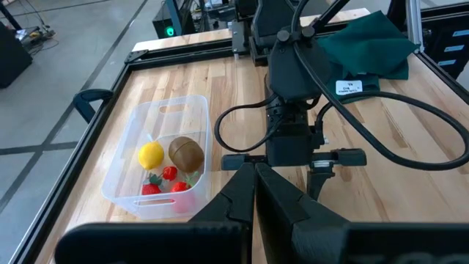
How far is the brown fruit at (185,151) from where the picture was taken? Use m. 0.398m
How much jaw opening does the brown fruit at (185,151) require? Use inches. 2.5in
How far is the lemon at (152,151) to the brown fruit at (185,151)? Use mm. 72mm
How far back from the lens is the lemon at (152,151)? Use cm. 42.7cm
